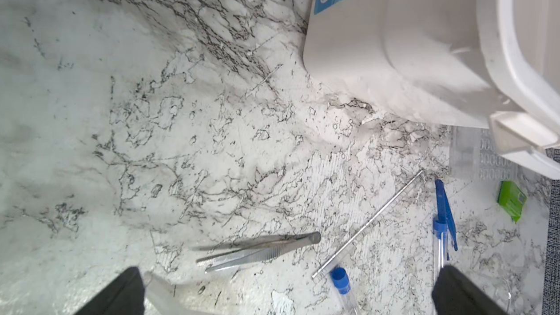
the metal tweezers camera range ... 9.6 inches
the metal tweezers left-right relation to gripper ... left
